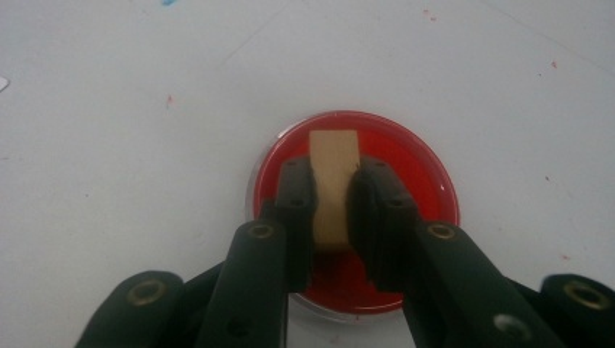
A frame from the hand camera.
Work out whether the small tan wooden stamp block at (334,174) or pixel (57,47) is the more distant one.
Pixel (57,47).
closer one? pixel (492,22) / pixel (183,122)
Pixel (183,122).
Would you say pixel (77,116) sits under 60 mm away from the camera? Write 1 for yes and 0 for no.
0
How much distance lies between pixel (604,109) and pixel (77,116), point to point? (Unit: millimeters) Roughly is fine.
252 mm.
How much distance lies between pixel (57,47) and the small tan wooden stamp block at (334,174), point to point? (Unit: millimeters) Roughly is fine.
141 mm.
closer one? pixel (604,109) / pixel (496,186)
Pixel (496,186).
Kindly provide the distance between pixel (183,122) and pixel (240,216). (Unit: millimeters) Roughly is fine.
48 mm.
